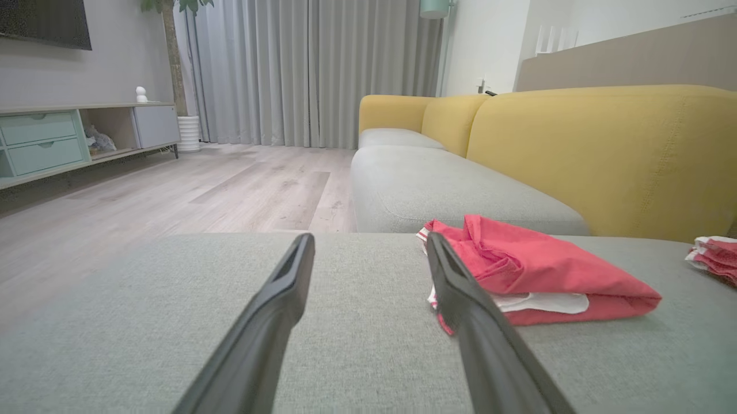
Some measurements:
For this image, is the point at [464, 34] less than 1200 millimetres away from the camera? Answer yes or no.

No

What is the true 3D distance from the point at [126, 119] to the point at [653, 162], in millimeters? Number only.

2916

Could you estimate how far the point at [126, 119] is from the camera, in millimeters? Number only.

2044

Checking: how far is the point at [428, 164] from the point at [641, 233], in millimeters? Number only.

633

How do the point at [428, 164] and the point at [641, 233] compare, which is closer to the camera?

point at [641, 233]

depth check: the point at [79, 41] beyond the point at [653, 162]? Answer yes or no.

Yes

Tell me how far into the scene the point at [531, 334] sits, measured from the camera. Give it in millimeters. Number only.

250

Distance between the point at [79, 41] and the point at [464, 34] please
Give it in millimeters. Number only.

2997

